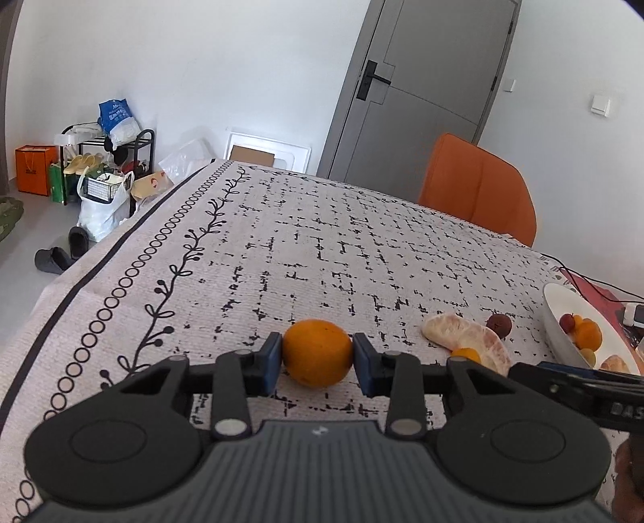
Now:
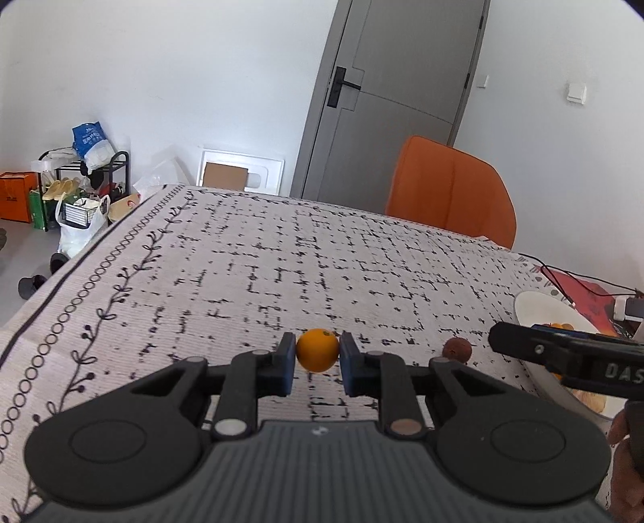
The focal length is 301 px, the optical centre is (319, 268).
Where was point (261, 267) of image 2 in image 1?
[324, 239]
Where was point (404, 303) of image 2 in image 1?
[451, 282]
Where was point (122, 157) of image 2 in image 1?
[147, 135]
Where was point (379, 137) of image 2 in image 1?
[405, 132]
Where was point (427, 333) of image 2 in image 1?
[471, 310]
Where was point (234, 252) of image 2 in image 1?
[297, 224]
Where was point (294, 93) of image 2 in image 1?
[324, 83]
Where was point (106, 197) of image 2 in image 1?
[130, 173]
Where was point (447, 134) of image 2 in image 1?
[472, 134]
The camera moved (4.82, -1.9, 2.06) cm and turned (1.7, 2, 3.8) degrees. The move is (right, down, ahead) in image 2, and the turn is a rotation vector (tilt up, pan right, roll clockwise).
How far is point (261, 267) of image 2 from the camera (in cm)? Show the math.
Same point in image 1: (324, 239)
Lens distortion: small
Without the rotation = (324, 239) rotated by (-1.7, -2, -3.8) degrees = (312, 248)
Shift in x = 312 - 261 = 51 px
Pixels from centre = 312 - 319 = -7 px
Depth = (focal length · move right - pixels from centre · move ahead) / shift = (301 · 4.82 - (-7) · 2.06) / 51 = (1450.82 - (-14.42)) / 51 = 1465.24 / 51 = 28.7 cm
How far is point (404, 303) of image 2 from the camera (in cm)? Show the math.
Same point in image 1: (451, 282)
Lens distortion: too large to triangulate
Depth ≈ 28.3 cm
